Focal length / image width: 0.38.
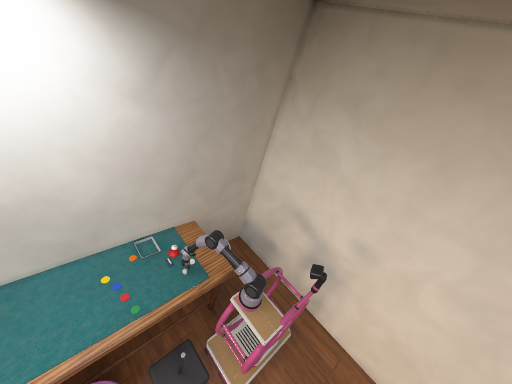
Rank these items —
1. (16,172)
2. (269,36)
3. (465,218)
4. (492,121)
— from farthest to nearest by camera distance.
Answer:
(269,36)
(465,218)
(492,121)
(16,172)

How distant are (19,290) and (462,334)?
326.7 cm

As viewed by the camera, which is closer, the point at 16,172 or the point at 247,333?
the point at 16,172

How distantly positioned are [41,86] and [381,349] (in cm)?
333.5

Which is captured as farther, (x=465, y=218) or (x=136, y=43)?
(x=465, y=218)

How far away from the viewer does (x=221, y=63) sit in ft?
5.27

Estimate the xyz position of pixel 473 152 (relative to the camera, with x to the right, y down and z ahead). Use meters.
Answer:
(1.410, -0.256, 1.361)

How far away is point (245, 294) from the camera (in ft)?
4.85

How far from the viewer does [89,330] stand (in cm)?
138.8

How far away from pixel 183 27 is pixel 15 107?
3.264 feet

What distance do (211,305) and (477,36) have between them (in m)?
3.04

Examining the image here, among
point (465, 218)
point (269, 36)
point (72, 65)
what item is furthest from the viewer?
point (269, 36)

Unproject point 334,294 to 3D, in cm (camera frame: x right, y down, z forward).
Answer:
(88.9, 116.0, 237.7)

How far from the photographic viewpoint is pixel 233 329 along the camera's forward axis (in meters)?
2.04

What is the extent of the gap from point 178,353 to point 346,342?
6.001ft

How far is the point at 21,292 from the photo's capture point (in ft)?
4.78

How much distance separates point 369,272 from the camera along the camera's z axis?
203.1 centimetres

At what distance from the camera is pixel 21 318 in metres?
1.35

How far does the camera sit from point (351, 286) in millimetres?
2202

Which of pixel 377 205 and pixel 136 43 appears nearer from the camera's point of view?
pixel 136 43

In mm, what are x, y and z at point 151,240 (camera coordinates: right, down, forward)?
(-1030, 478, 2070)

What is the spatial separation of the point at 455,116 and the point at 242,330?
246.2cm

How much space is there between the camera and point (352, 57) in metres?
1.73
